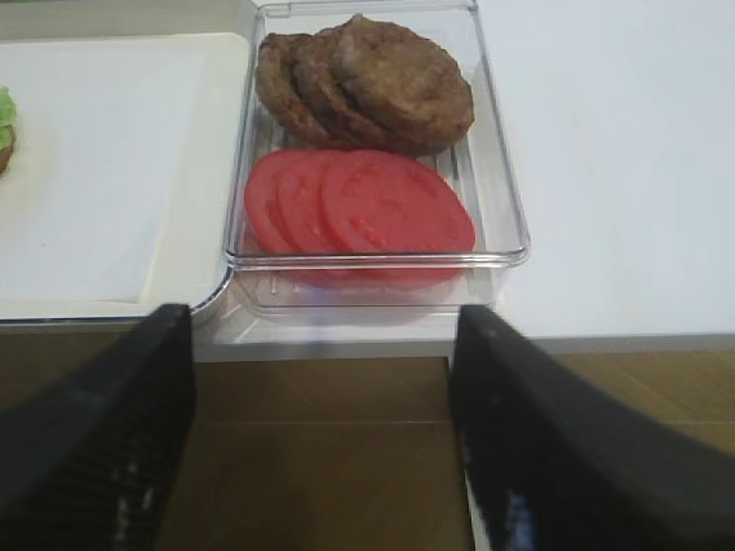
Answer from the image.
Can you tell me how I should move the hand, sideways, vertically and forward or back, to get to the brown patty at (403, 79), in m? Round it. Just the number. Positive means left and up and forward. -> [-0.04, 0.01, 0.24]
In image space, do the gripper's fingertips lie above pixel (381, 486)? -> yes
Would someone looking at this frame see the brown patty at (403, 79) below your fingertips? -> no
